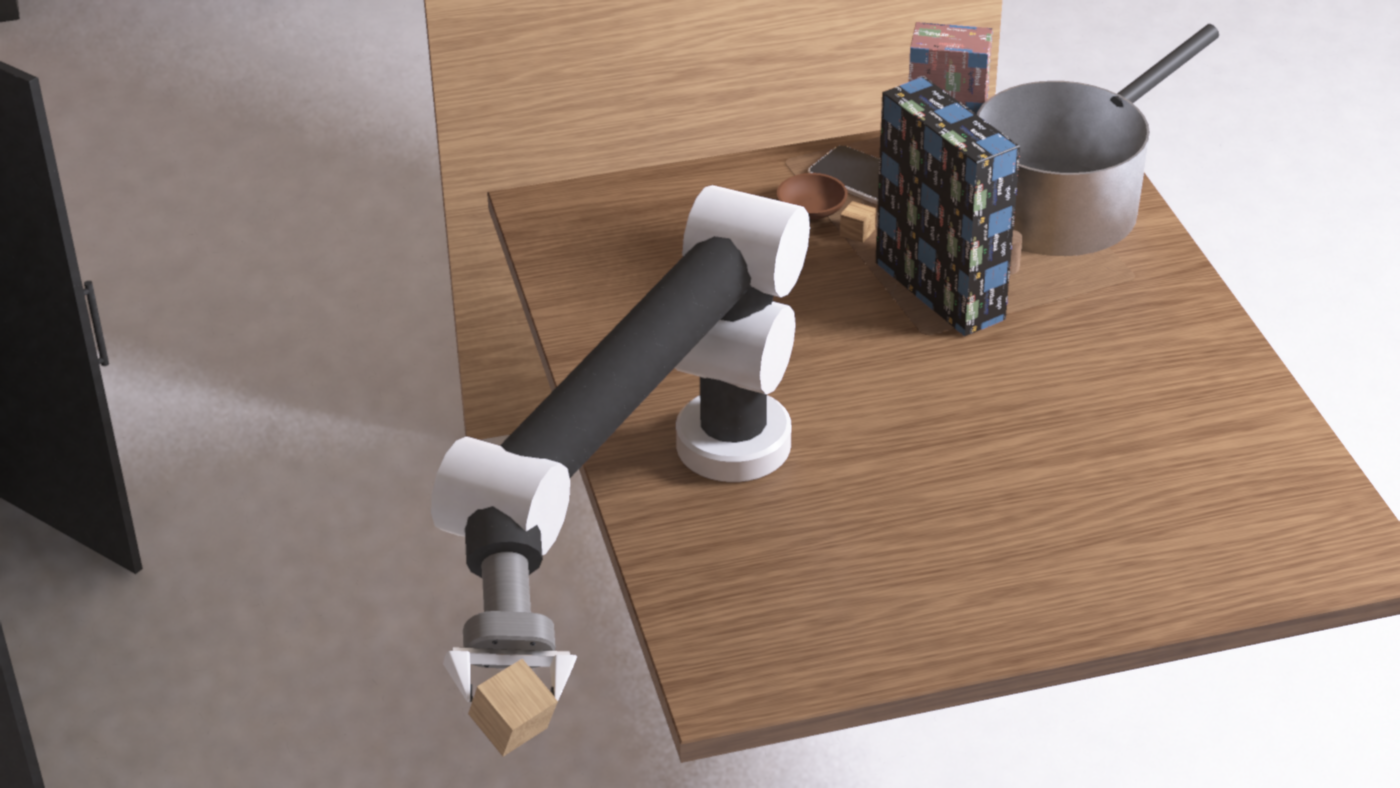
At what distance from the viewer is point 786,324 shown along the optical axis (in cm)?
246.7

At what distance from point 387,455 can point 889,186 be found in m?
1.138

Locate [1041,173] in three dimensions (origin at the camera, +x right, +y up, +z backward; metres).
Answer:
(0.384, 0.248, -2.756)

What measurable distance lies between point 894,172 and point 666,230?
30.8 centimetres

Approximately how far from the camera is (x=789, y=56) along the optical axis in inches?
131.67

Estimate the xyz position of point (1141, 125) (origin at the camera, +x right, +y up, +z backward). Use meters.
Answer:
(0.513, 0.312, -2.847)

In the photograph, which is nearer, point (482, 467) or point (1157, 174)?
point (482, 467)

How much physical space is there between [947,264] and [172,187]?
1.880 metres

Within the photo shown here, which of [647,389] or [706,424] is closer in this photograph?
[647,389]

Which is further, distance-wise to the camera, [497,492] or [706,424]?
[706,424]

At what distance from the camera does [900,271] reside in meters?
2.776

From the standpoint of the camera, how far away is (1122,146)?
9.523 ft

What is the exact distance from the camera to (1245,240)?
398.5 centimetres

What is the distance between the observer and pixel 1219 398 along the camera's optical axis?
8.598 ft

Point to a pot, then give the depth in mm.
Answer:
(1080, 144), 2945 mm

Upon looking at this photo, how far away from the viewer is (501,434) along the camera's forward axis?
3.622 meters

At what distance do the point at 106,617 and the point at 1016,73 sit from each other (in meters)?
1.947

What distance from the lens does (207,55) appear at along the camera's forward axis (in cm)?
447.9

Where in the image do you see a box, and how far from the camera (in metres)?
(946, 204), 2.642 metres
